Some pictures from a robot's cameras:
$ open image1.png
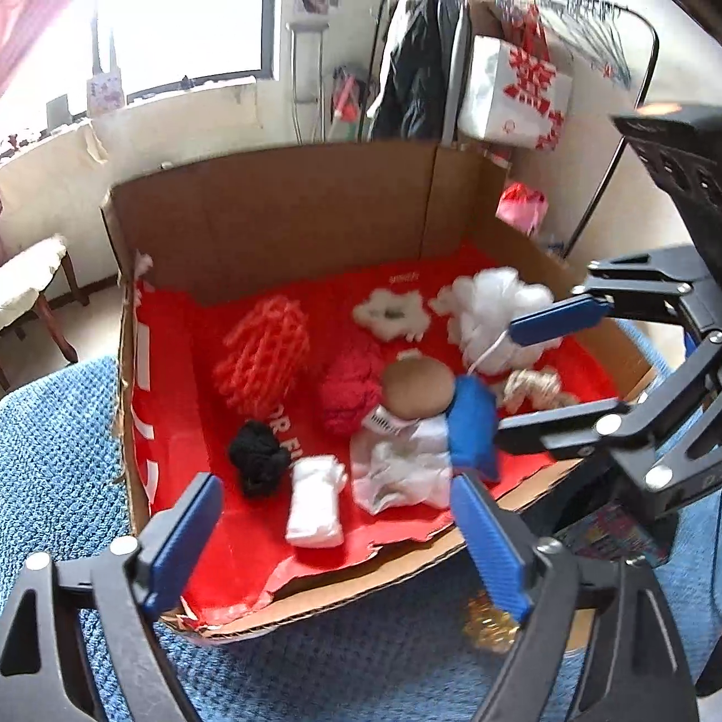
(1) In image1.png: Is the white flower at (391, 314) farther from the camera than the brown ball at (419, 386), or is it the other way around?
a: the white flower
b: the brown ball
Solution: a
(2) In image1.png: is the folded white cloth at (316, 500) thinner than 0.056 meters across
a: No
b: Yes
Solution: b
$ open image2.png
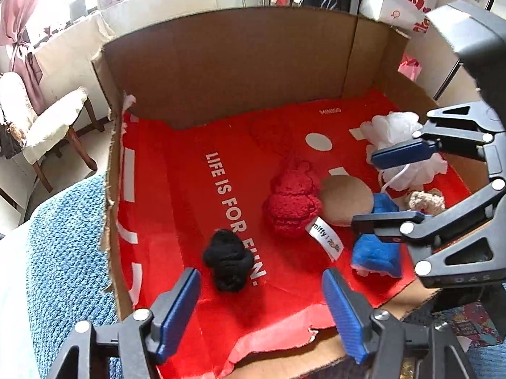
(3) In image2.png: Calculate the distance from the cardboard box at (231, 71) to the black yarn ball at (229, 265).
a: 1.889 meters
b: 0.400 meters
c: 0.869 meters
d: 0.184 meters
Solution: d
